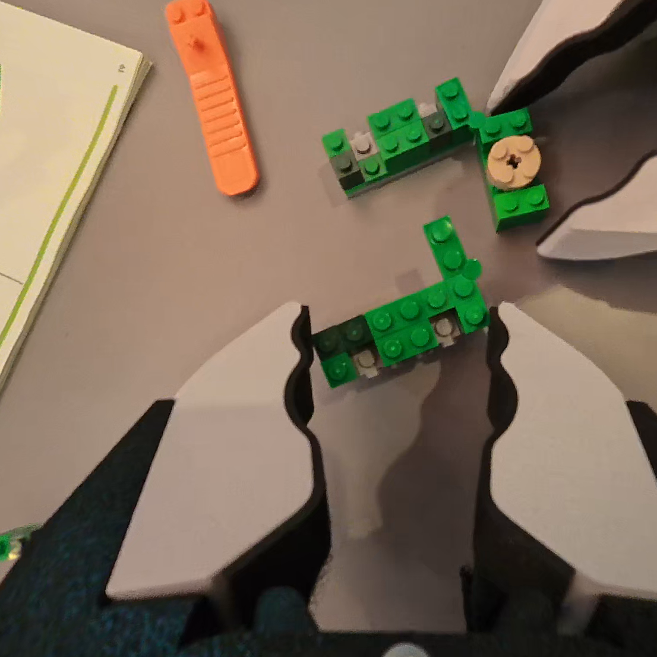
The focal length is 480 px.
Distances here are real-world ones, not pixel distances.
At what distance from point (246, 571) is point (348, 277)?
0.12 m

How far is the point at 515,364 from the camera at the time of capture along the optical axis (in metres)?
0.10

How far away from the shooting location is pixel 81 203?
0.646 ft

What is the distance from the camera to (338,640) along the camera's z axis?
52mm

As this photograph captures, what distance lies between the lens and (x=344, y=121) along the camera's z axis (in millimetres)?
176

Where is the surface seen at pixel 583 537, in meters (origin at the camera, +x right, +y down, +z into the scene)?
(0.036, 0.029, 0.061)

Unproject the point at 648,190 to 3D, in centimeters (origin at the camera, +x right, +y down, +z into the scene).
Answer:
(8.2, -3.5, 11.1)

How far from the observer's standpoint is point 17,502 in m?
0.19

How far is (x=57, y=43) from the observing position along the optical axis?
0.673 ft

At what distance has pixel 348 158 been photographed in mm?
156

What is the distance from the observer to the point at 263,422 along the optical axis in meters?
0.09

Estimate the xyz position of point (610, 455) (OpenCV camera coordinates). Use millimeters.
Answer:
(48, 21, 73)

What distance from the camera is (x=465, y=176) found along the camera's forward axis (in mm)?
163
